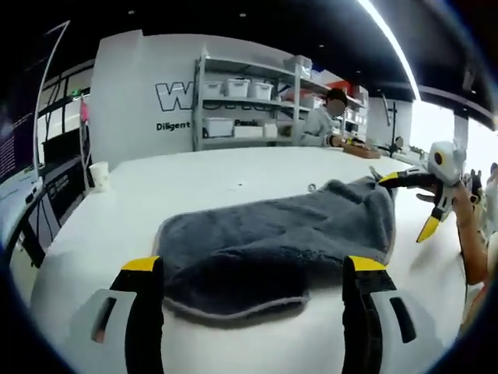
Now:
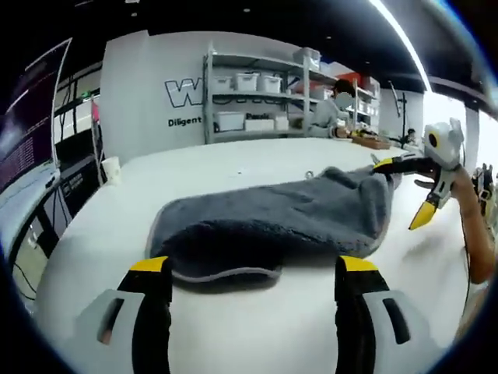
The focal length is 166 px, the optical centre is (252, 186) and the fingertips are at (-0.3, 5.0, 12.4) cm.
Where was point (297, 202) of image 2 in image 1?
[305, 217]
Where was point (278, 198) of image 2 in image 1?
[285, 214]
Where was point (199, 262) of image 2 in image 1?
[225, 297]
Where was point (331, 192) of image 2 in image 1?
[338, 207]
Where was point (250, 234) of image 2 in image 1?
[281, 262]
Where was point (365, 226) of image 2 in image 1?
[375, 241]
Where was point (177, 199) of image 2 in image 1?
[177, 215]
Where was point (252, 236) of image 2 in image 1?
[283, 264]
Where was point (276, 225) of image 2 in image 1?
[308, 251]
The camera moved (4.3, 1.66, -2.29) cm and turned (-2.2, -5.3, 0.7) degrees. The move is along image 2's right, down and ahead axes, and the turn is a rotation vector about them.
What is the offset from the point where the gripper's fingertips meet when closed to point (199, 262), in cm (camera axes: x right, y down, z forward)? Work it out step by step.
Same point in image 1: (225, 297)
Lens distortion: large, but it mostly cancels out here
With the camera's turn undone = (225, 297) rotated by (2.2, 5.3, -0.7) degrees = (242, 287)
Parallax in x = 242 − 199 = 43 px
Pixels from centre = 242 − 252 = -10 px
Depth = (focal length × move right − pixels from centre × move ahead) / parallax = (166 × 4.3 − (-10) × (-2.29)) / 43 = (713.8 − 22.9) / 43 = 690.9 / 43 = 16.1 cm
Right of the camera ≈ -5.8 cm
Down from the camera ≈ 8.4 cm
Offset = (right, down, depth) − fingertips = (-5.8, 8.4, 16.1) − (-0.3, 5.0, 12.4) = (-5.5, 3.4, 3.7) cm
If I closed now, would that point be between the fingertips? no
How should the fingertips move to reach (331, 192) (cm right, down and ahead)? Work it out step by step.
Same point in image 1: (338, 207)
Lens distortion: too large to triangulate
Depth ≈ 32.5 cm
Right of the camera ≈ 17.0 cm
Down from the camera ≈ 1.2 cm
Offset = (right, down, depth) − fingertips = (17.0, 1.2, 32.5) − (-0.3, 5.0, 12.4) = (17.3, -3.8, 20.1) cm
If I closed now, would that point be between the fingertips? no
